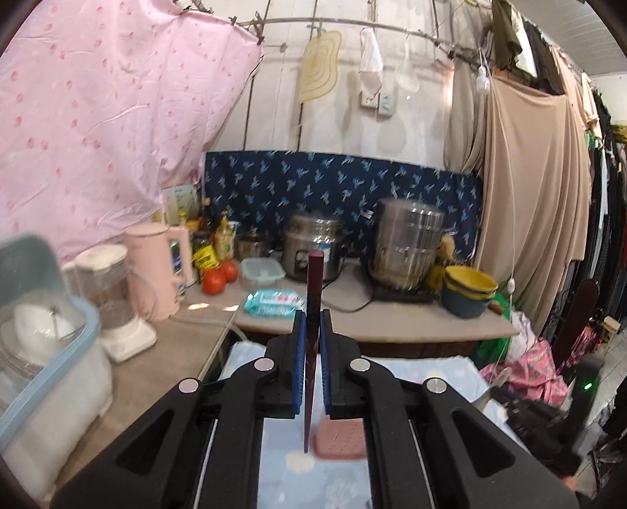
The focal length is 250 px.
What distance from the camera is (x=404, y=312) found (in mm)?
831

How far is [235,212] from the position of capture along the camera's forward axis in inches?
47.84

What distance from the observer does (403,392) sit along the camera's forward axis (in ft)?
0.222

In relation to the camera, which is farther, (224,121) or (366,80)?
(224,121)

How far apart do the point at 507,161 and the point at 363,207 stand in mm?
811

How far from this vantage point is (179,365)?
439mm

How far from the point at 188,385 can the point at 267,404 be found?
26 millimetres

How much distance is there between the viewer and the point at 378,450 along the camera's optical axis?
4.3cm

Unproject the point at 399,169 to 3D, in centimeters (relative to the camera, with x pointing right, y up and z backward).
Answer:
(41.3, 40.8, -109.2)

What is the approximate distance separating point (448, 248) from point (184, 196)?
3.964 ft

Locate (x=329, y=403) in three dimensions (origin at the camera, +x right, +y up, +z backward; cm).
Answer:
(0.5, -4.6, -6.7)

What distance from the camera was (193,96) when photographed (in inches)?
30.58

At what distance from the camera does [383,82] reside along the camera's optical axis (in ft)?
3.472

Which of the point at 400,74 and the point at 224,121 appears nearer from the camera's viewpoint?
the point at 400,74

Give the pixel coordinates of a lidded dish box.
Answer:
(39, 353)

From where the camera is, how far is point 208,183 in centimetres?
115.1

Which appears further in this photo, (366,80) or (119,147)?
(366,80)

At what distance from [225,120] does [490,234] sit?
4.974 ft

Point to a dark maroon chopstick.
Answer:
(313, 281)

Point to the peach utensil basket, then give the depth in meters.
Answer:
(339,440), 0.304 meters
